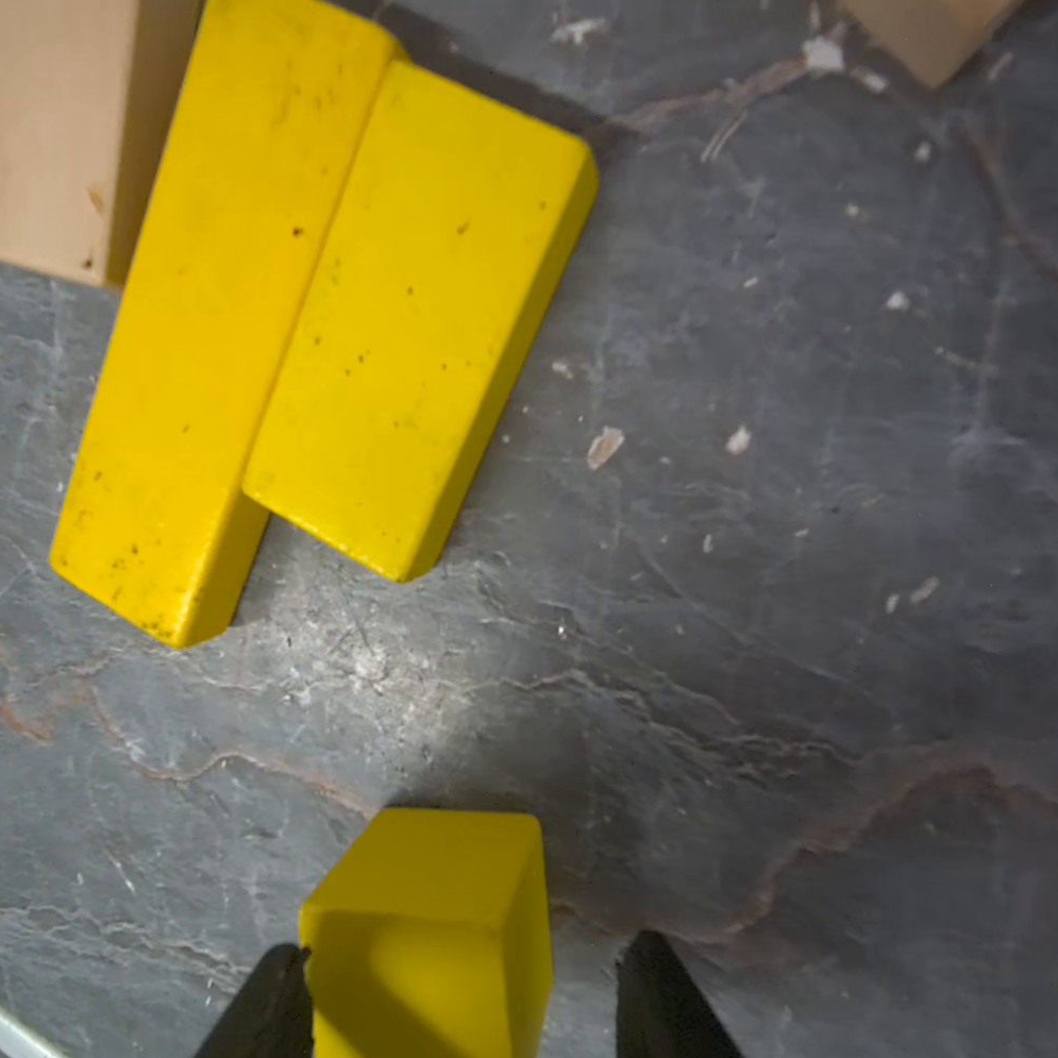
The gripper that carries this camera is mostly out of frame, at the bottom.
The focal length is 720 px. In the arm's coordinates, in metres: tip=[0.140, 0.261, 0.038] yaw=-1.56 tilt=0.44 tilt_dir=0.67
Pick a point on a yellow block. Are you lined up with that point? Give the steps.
Yellow block: at (469, 190)
Spot straight below the gripper: (460, 1000)
Gap right in the image ≈ -0.003 m
Gap up in the image ≈ 0.100 m
Image right, in the arm's axes = (cos(yaw), sin(yaw)) = (cos(-1.56), sin(-1.56)) = (0.011, -1.000)
Image up, in the arm's axes = (-sin(yaw), cos(yaw)) = (1.000, 0.011)
Move = gap right × image right + gap up × image up = -0.003 × (0.011, -1.000) + 0.100 × (1.000, 0.011) = (0.100, 0.004) m
Target = tip + move = (0.140, 0.261) + (0.100, 0.004) = (0.240, 0.265) m
Distance to move = √(0.100² + 0.004²) = 0.100 m
Lined up (within 0.02 m)? 0.100 ≥ 0.02, so no
